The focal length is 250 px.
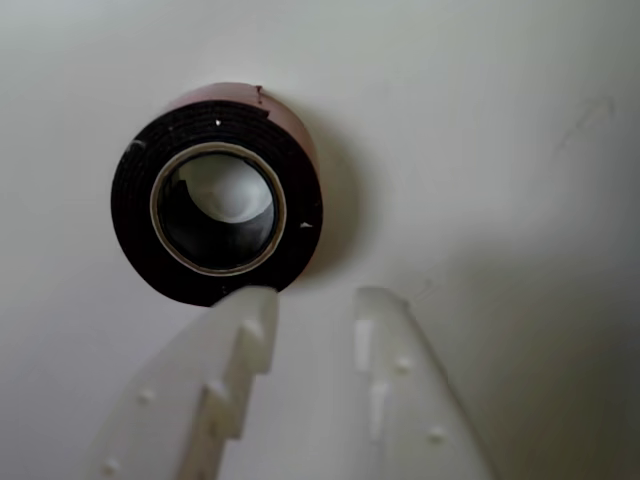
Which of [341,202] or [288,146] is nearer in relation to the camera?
[288,146]

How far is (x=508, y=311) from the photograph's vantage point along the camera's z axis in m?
0.171

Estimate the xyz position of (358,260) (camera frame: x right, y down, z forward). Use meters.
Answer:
(0.029, 0.013, 0.157)

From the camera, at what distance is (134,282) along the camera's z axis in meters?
0.155

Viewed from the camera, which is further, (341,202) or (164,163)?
(341,202)

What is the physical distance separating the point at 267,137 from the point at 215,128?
0.069ft

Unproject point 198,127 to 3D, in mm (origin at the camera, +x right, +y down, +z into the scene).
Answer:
(-46, -45, 99)

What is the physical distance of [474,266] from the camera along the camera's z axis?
0.160m

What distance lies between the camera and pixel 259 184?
129 millimetres

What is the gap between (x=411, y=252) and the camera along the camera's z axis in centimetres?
15.6

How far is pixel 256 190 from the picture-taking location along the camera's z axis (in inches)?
5.08

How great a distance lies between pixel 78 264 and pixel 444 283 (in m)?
0.232

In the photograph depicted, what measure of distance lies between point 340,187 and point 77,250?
16.3 centimetres

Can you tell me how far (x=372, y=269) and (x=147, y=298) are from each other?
0.146 metres

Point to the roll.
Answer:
(218, 192)

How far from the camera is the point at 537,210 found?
0.491 feet

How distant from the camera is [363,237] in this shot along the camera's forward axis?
0.153m
